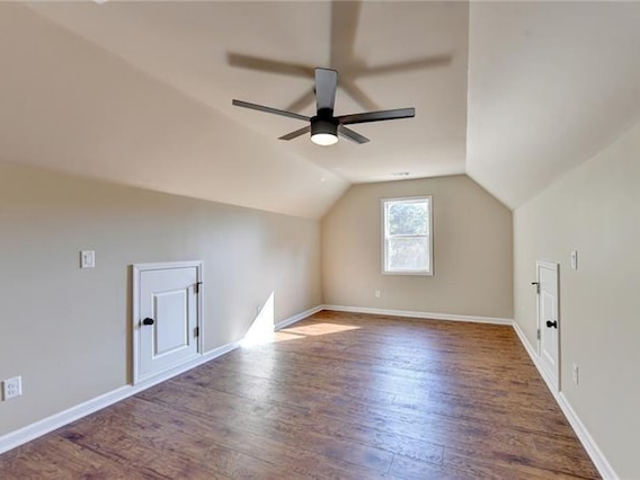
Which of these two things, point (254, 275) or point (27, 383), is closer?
point (27, 383)

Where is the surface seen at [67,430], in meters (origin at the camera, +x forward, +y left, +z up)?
(2.34, 1.78, -1.35)

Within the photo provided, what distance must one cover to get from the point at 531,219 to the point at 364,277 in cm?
302

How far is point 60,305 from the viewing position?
243cm

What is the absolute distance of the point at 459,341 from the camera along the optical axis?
4294 mm

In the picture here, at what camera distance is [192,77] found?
2146mm

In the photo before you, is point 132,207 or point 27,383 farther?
point 132,207

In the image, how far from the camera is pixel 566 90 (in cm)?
157

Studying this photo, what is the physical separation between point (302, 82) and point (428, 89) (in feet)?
2.95

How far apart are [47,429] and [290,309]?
342cm

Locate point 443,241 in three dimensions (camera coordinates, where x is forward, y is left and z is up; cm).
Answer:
(554, -207, -3)

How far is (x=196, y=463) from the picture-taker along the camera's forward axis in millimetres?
1979

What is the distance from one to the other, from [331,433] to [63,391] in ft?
6.53

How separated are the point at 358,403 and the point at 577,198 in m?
2.21

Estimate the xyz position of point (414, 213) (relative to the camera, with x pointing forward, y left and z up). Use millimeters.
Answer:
(5818, -1660, 466)

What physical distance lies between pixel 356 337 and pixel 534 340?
82.1 inches

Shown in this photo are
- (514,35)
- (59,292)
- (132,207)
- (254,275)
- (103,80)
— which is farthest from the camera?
(254,275)

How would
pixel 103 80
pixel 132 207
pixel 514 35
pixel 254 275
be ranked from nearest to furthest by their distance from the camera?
pixel 514 35
pixel 103 80
pixel 132 207
pixel 254 275

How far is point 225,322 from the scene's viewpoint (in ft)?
13.4

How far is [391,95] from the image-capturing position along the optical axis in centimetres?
244

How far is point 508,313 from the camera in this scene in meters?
5.15

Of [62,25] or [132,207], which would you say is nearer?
[62,25]

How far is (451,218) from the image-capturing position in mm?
5480
